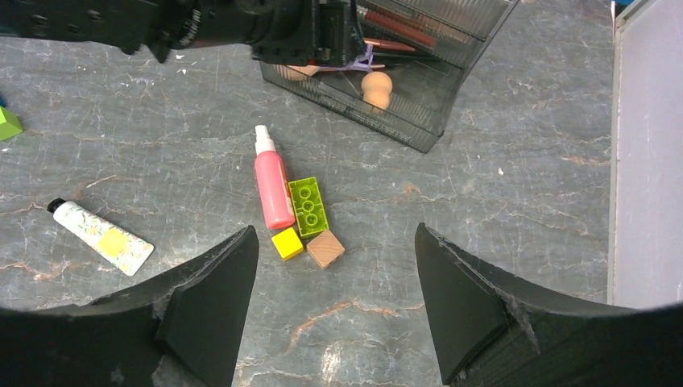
So if the pink tube at (269, 165) were to go to where the yellow block at (285, 241) is, what's that move in the camera's left/right, up/down and forward/back?
2.1 cm to the right; 8.2 cm down; 2.0 cm back
Could the fingertips reach the green brick at (307, 199) by traveling at most 20 cm in a straight line?
no
